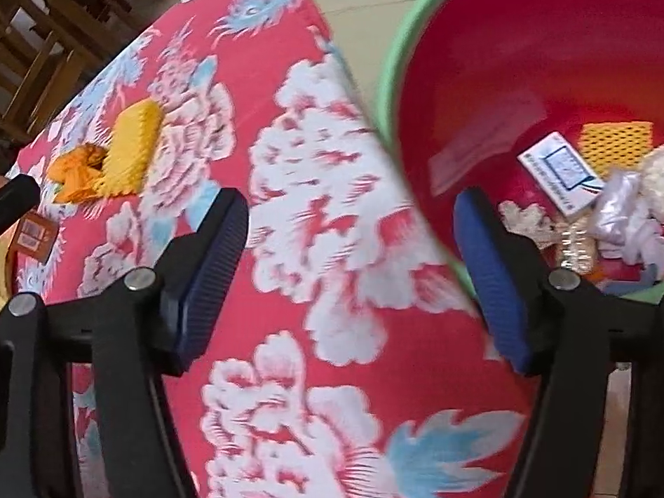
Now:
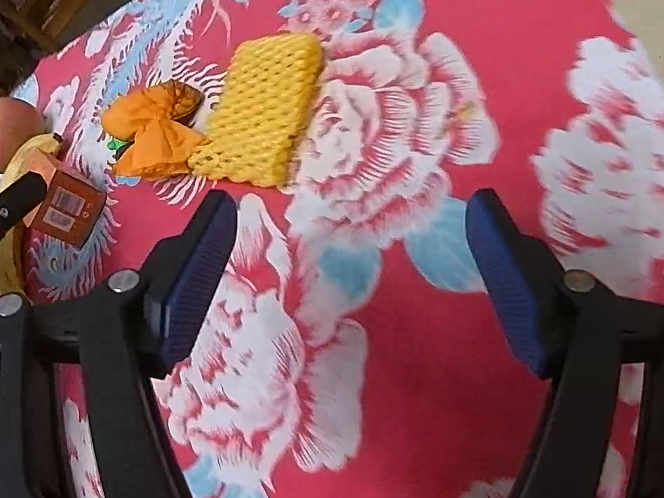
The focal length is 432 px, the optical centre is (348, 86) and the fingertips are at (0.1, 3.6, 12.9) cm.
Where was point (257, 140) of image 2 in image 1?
[122, 167]
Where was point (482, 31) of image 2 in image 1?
[241, 75]
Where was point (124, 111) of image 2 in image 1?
[59, 165]
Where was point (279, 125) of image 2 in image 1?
[132, 156]
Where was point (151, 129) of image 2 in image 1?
[73, 172]
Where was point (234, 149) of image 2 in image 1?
[113, 175]
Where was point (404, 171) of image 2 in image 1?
[190, 170]
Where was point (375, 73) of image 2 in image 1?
[186, 116]
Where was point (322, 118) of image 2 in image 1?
[160, 149]
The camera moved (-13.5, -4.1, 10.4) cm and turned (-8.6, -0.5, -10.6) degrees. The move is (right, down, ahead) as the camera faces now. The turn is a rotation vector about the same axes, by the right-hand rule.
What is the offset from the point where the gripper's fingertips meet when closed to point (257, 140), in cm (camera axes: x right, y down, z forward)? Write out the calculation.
In image 1: (122, 167)
Lens distortion: too large to triangulate
Estimated depth ≈ 20.2 cm
Right of the camera = (x - centre x) × depth / focal length = (257 - 348) × 20.2 / 432 = -4.3 cm
Down from the camera = (y - centre y) × depth / focal length = (140 - 86) × 20.2 / 432 = 2.5 cm
Offset = (right, down, depth) - fingertips = (-4.3, 2.5, 20.2) - (0.1, 3.6, 12.9) = (-4.4, -1.1, 7.3) cm
Between the fingers? no
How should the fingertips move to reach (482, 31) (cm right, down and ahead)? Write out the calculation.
In image 1: (241, 75)
Lens distortion: small
Without the rotation = (241, 75) rotated by (8.6, 0.5, 10.6) degrees = (253, -10)
Shift in x = 253 - 482 = -229 px
Pixels from centre = 253 - 348 = -95 px
Depth = (focal length × move right - pixels from centre × move ahead) / shift = (432 × (-13.5) - (-95) × 10.4) / (-229) = (-5832 - (-988)) / (-229) = -4844 / (-229) = 21.2 cm
Right of the camera ≈ 6.8 cm
Down from the camera ≈ -2.8 cm
Offset = (right, down, depth) - fingertips = (6.8, -2.8, 21.2) - (0.1, 3.6, 12.9) = (6.7, -6.4, 8.3) cm
Between the fingers? no
